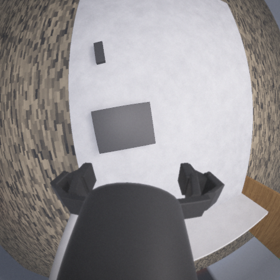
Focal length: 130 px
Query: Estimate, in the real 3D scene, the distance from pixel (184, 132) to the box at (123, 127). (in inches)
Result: A straight line from pixel (184, 132) to the box at (123, 127) would be 9.2in long.
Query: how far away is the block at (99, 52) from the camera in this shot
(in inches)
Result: Relative to the camera, the block at (99, 52) sits at a depth of 13.9in.
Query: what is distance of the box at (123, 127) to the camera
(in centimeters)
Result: The box at (123, 127) is at a depth of 41.3cm.
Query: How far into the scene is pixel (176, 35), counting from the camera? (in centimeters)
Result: The distance from the camera to pixel (176, 35) is 38.6cm.
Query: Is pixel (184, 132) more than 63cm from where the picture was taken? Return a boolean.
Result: False
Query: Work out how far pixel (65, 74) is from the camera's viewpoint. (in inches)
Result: Pixel (65, 74) appears at a camera distance of 34.7in.
